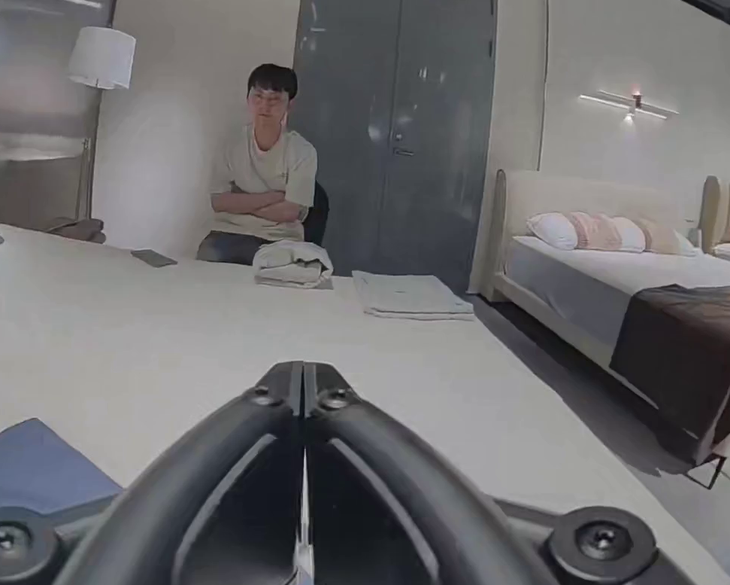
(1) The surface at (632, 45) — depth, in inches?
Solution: 108.0
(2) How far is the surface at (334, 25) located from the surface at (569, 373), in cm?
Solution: 252.8
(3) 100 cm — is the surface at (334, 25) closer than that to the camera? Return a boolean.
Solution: false
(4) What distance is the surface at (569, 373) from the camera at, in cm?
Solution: 197.4
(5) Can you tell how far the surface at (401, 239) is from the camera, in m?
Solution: 2.971
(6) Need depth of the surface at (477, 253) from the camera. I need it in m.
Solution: 3.088
